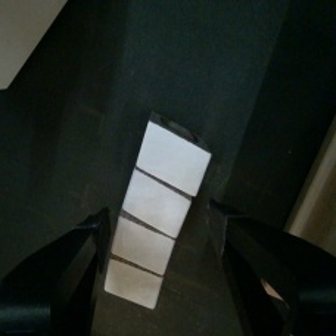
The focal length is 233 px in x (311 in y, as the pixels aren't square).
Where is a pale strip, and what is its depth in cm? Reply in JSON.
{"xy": [158, 216], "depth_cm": 14.3}
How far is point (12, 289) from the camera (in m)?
0.073
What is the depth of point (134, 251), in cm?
15.0
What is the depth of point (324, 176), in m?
0.153
